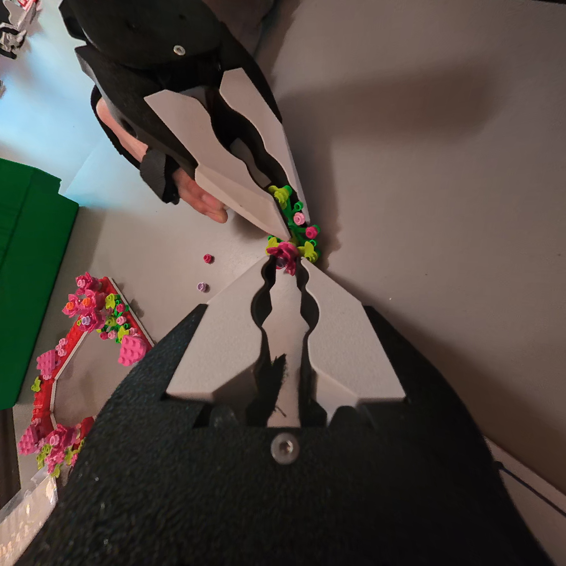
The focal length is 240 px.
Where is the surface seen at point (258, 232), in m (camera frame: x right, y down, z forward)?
(-0.019, -0.039, 0.184)

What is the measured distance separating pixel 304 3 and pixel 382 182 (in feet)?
0.66

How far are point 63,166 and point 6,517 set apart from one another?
464 millimetres

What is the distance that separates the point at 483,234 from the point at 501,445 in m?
0.10

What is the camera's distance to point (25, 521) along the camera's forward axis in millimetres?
229

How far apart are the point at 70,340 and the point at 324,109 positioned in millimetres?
329

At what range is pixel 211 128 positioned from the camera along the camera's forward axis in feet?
0.42

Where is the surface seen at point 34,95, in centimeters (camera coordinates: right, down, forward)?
(-60.1, -45.2, 57.4)

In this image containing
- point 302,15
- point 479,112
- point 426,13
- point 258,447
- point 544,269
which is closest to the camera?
point 258,447

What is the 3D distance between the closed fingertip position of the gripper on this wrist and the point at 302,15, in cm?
22.9

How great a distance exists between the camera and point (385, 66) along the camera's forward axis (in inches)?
6.46

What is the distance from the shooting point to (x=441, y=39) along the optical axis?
15.1cm

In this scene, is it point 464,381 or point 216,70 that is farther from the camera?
point 216,70

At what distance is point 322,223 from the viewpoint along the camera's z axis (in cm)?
16.2

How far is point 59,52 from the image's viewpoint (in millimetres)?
549

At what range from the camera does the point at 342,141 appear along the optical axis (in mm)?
167

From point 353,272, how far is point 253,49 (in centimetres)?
24.1

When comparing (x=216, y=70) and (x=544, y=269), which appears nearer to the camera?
(x=544, y=269)

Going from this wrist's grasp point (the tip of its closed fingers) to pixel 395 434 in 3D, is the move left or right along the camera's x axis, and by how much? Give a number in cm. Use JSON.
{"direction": "right", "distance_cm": 2.6}

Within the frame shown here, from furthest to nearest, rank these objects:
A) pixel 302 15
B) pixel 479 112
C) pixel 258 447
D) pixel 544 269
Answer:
pixel 302 15, pixel 479 112, pixel 544 269, pixel 258 447

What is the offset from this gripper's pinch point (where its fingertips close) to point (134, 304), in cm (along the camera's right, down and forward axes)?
(-14.5, 3.6, 7.9)

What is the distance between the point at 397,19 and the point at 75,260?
0.40 meters

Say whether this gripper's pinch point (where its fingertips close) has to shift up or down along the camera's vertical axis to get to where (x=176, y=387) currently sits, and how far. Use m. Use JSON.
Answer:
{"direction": "down", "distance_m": 0.044}

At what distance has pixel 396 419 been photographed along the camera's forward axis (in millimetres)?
59

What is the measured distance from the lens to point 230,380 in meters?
0.07

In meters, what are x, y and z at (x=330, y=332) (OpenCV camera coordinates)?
(0.017, 0.017, 0.083)
